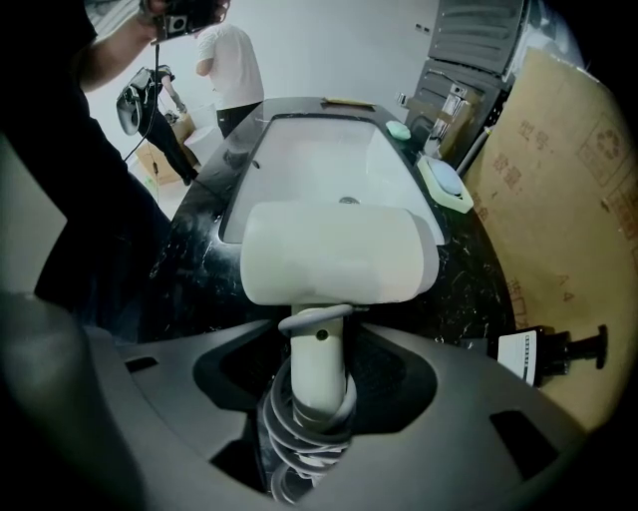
please estimate depth for the white hair dryer
Use mm. Return JSON.
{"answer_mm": 78}
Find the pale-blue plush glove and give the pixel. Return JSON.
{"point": null}
